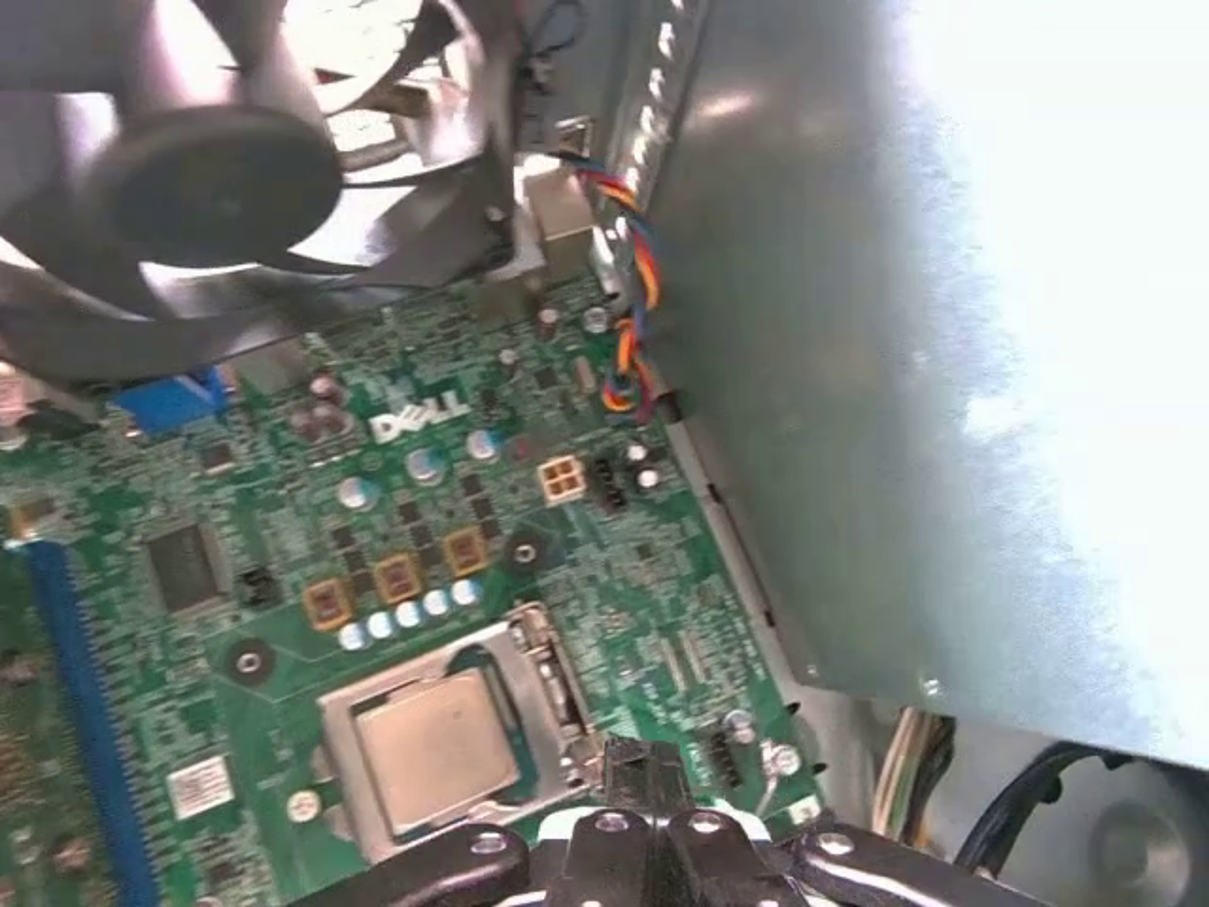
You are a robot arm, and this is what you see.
**is the cpu @ column 439, row 747 over 20 mm wide
(Y/N)**
Y

**Tell me how far into the scene the green motherboard @ column 437, row 513 sits, measured from the camera. Give it in mm.**
203

**Which of the metal-framed socket @ column 539, row 666 and the black fan @ column 191, row 171 is at the front, depth-wise?**
black fan

**I'm wondering how far the green motherboard @ column 437, row 513 is from the metal-framed socket @ column 539, row 666. Give it in mm.**
49

